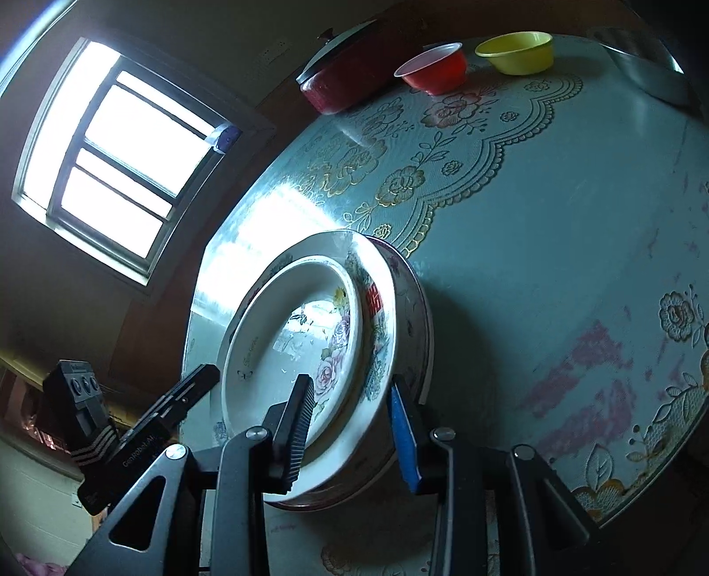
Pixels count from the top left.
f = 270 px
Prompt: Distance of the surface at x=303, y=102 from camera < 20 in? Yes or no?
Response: no

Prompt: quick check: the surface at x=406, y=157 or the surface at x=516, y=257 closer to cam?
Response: The surface at x=516, y=257 is closest.

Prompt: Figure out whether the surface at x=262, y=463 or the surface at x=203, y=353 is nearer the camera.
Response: Closer: the surface at x=262, y=463

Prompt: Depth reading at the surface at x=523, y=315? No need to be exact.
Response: Roughly 5 in.

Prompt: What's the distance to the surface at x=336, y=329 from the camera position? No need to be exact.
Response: It's about 7 in away.

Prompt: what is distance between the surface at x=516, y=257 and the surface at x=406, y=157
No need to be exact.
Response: I'd say 7 in.

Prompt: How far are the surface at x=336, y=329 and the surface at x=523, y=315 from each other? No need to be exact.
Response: Straight line: 5 in.

